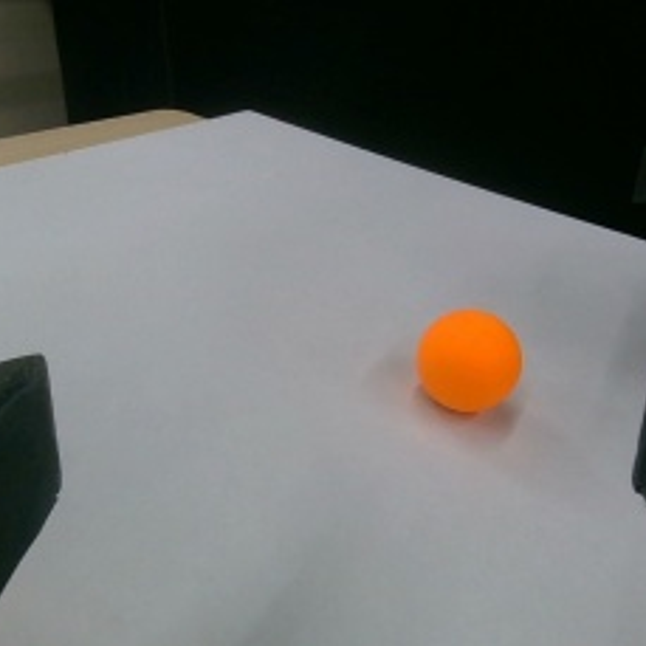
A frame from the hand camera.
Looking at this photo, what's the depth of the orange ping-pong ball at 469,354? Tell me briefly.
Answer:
The z-distance from the camera to the orange ping-pong ball at 469,354 is 0.225 m.
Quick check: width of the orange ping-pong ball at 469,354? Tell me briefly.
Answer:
The real-world width of the orange ping-pong ball at 469,354 is close to 0.037 m.
